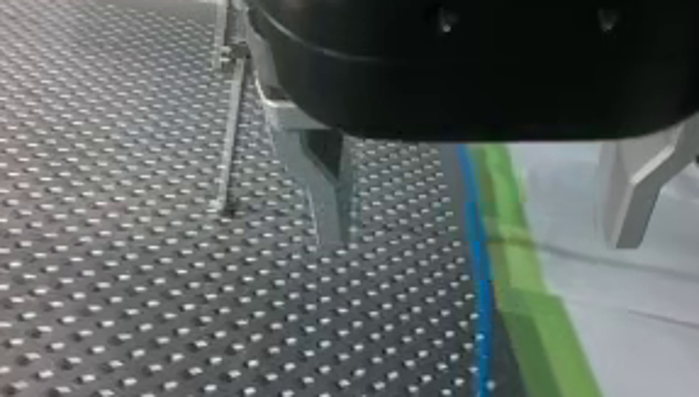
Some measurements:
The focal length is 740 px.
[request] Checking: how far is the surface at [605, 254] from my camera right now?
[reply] ~0.589m
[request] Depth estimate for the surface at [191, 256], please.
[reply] ~0.483m
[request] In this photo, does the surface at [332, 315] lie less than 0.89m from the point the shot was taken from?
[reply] yes
